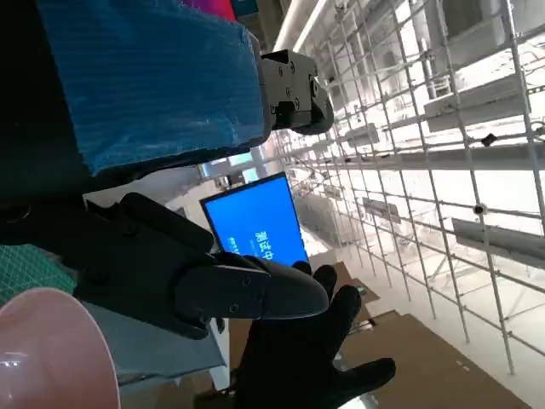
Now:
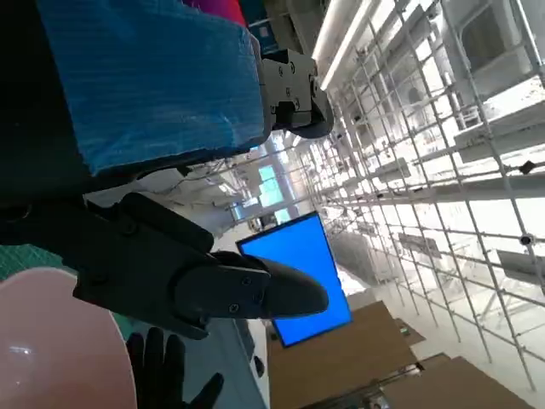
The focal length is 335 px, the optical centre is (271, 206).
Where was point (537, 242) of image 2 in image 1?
[489, 212]
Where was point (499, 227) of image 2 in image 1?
[456, 197]
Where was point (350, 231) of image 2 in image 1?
[316, 193]
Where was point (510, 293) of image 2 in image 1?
[459, 258]
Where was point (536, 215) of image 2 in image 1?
[491, 186]
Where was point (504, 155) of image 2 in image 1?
[469, 127]
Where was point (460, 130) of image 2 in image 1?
[430, 99]
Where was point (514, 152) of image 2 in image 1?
[479, 124]
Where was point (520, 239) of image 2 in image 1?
[474, 208]
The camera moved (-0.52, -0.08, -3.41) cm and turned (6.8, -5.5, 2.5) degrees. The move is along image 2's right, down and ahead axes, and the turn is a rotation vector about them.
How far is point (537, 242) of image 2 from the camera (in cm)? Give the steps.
Match in image 1: (489, 212)
Lens distortion: small
Corrected for the turn = (489, 212) rotated by (-6.8, 5.5, -2.5) degrees = (541, 243)
Parallax in x = 541 − 537 = 4 px, too small to triangulate
Depth ≈ 303.9 cm
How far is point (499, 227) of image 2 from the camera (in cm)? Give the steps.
Match in image 1: (456, 197)
Lens distortion: small
Corrected for the turn = (456, 197) rotated by (-6.8, 5.5, -2.5) degrees = (501, 228)
Parallax in x = 501 − 499 = 2 px, too small to triangulate
Depth ≈ 347.5 cm
